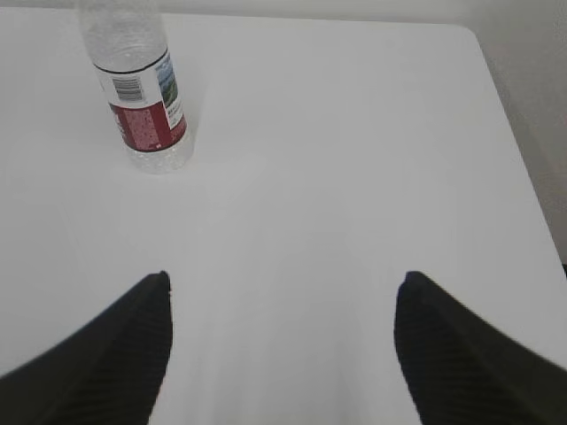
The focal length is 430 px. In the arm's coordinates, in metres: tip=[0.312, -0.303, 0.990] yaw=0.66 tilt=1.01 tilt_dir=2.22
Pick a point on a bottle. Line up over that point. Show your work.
Bottle: at (140, 88)
Spot straight below the gripper: (270, 409)
Gap right in the image ≈ -0.109 m
Gap up in the image ≈ 0.229 m
Image right, in the arm's axes = (cos(yaw), sin(yaw)) = (cos(0.66), sin(0.66)) = (0.790, 0.613)
Image up, in the arm's axes = (-sin(yaw), cos(yaw)) = (-0.613, 0.790)
Move = gap right × image right + gap up × image up = -0.109 × (0.790, 0.613) + 0.229 × (-0.613, 0.790) = (-0.226, 0.114) m
Goal = tip + move = (0.312, -0.303) + (-0.226, 0.114) = (0.086, -0.189) m
Length of the move = √((-0.226)² + 0.114²) = 0.253 m
Already lined up (within 0.02 m)? 0.253 ≥ 0.02, so no
